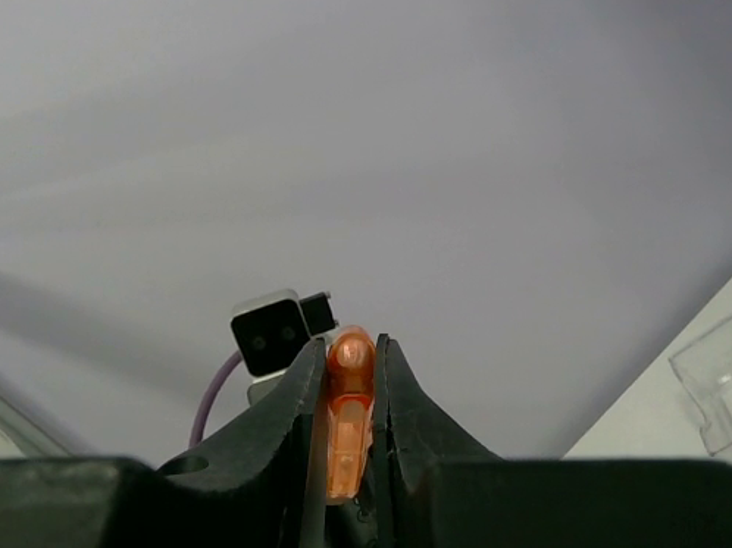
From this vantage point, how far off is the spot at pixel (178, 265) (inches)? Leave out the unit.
28.2
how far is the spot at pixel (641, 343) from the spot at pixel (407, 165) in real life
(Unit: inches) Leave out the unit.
15.0
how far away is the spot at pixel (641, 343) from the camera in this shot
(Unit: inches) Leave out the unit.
29.3
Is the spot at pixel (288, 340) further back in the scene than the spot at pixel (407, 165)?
no
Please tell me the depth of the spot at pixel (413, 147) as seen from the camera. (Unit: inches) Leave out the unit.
27.8
